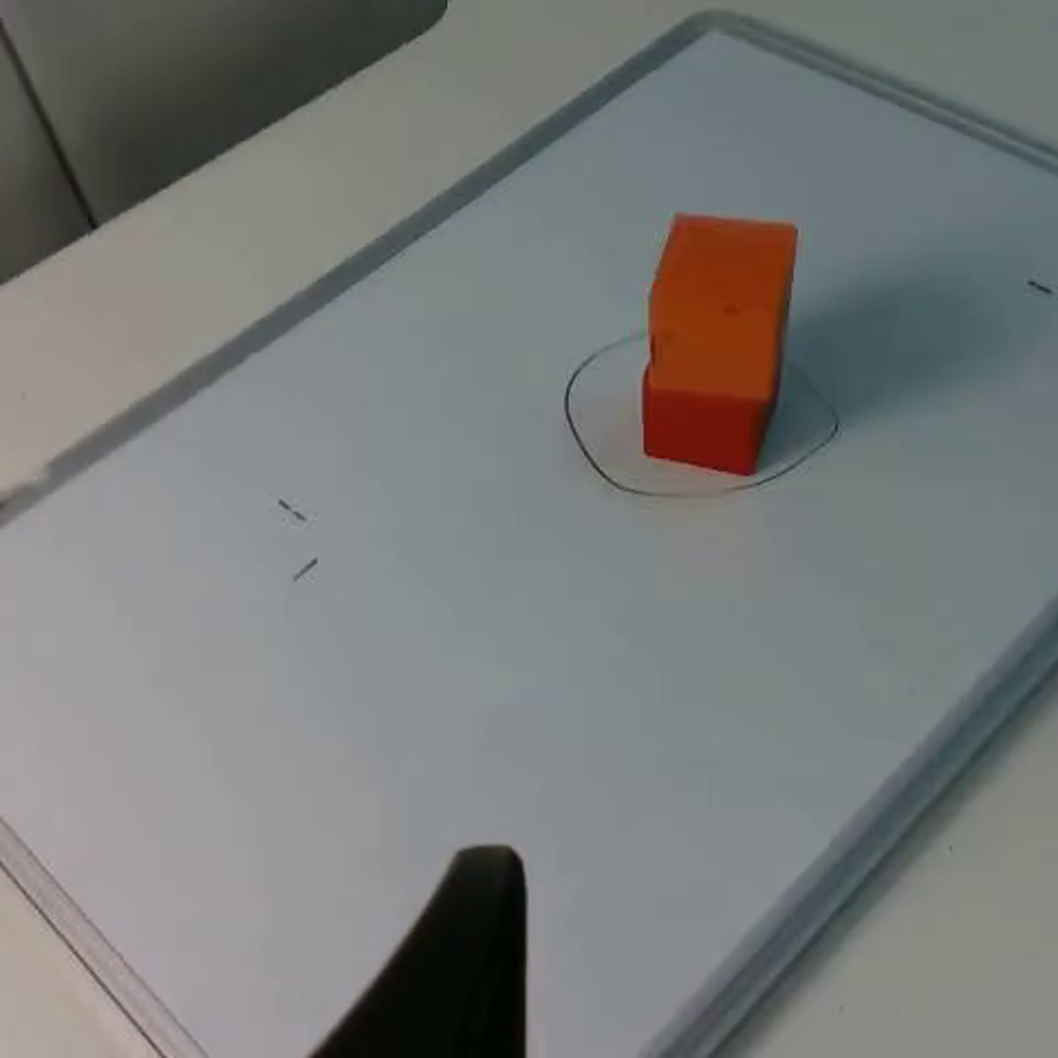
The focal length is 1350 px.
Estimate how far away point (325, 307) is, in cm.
67.8
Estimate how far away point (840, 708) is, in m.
0.52
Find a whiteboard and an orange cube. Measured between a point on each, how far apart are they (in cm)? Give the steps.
Whiteboard: at (340, 629), depth ≈ 55.7 cm
Orange cube: at (721, 287), depth ≈ 51.2 cm
Offset in the image plane ≈ 20.2 cm
Depth offset = 55.7 - 51.2 = 4.5 cm
Total distance = √(offset in the image plane² + depth offset²) = √(20.2² + 4.5²) = 20.7 cm
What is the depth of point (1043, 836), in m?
0.49
